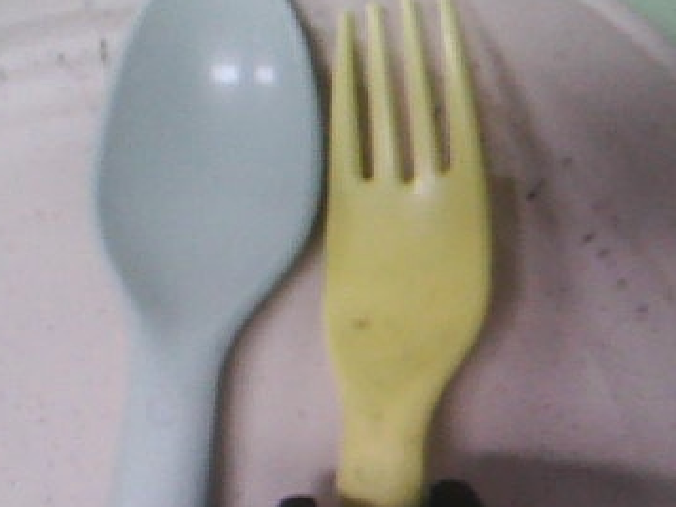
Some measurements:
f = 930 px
(1) Find the yellow fork. Give the pixel, then the depth in meters.
Solution: (403, 283), 0.128 m
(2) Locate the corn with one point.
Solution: The camera can't see the corn from here.
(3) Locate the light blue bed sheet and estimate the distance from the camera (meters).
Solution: I can't spot any light blue bed sheet.
(4) what depth is point (114, 251) at
Solution: It's about 0.135 m away.
(5) Point to the pale blue-grey spoon, then give the depth in meters.
Solution: (204, 141), 0.135 m
